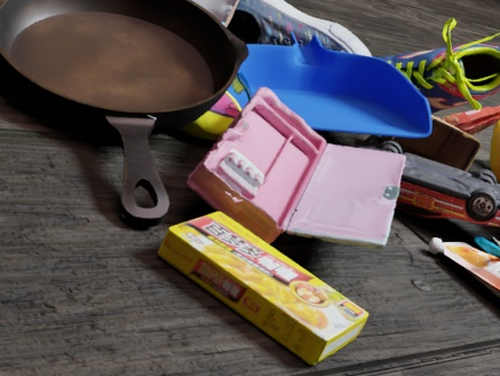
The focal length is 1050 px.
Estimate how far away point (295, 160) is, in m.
0.933
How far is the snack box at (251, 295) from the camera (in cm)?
79.8
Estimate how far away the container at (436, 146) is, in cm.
125.3
